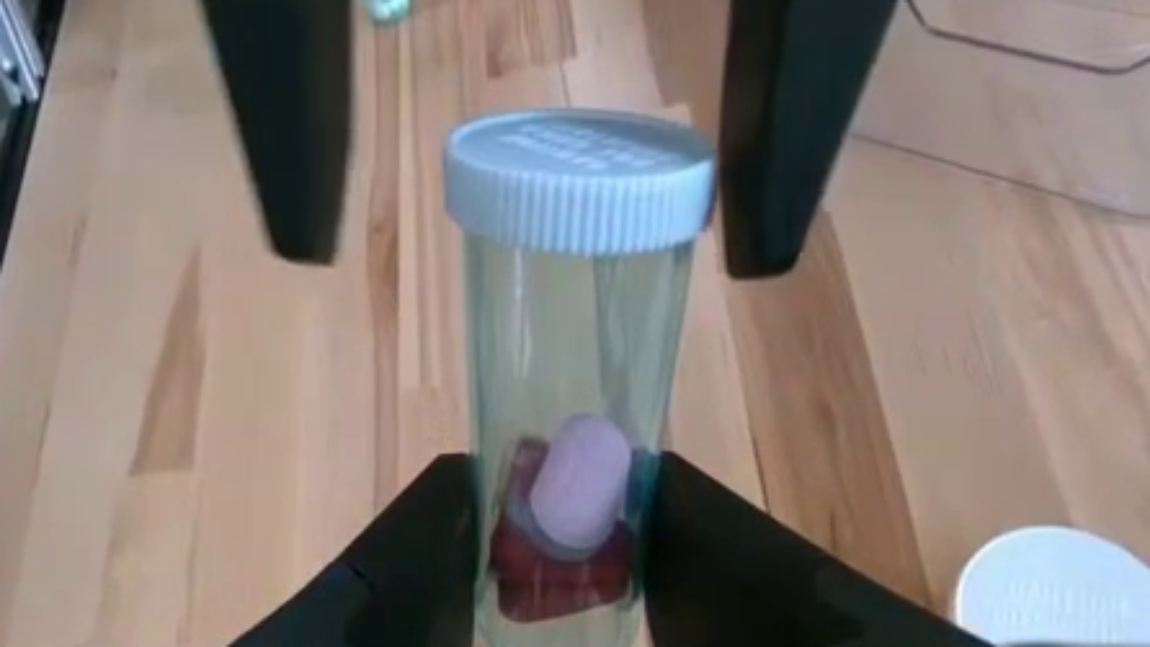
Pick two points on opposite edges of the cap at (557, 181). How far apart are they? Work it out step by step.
Actual size ≈ 2.4 cm
Edge pixels: (447, 181), (712, 181)
Size in pixels = 712 - 447 = 265 px
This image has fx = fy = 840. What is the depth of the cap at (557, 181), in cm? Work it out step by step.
Depth = focal length × actual size / size in pixels = 840 × 2.4 / 265 = 7.6 cm
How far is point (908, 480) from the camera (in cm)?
26.6
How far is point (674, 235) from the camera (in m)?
0.07
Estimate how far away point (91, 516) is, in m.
0.35
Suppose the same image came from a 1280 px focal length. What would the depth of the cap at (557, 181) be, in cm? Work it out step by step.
Depth = focal length × actual size / size in pixels = 1280 × 2.4 / 265 = 11.6 cm
